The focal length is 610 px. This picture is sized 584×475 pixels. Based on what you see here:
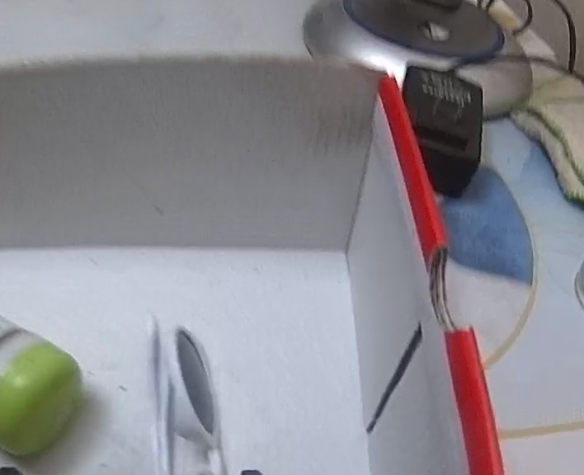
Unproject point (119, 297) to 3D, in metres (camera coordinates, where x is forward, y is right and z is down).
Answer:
(0.280, -0.081, 0.028)

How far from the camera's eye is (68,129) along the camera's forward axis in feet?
0.807

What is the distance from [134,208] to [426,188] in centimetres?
14.5

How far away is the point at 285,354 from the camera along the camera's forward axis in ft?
0.886

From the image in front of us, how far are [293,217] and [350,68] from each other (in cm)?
8.4

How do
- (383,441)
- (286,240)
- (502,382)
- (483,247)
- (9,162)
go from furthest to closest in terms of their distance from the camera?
(483,247)
(286,240)
(502,382)
(9,162)
(383,441)

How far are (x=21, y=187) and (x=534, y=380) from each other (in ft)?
0.853

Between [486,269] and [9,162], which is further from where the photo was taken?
[486,269]

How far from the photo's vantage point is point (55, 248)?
0.967ft

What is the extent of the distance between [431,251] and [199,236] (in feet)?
0.475

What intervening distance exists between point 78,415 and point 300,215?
13.7 cm

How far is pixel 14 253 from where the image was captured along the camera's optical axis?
0.290 metres

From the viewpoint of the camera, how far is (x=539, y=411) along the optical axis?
0.268m

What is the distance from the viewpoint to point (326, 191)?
28.4 centimetres

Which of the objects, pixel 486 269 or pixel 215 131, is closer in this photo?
pixel 215 131

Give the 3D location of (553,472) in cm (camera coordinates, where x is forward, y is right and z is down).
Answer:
(24.7, 12.4, 9.8)

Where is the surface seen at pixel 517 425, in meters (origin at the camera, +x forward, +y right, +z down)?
(0.261, 0.108, 0.080)

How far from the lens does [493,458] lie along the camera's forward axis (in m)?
0.135

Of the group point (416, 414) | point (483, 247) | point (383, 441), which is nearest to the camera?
point (416, 414)

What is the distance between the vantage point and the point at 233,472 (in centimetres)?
23.0

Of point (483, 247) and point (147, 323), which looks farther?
point (483, 247)

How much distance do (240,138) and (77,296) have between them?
108 mm

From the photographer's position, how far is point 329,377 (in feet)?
0.870
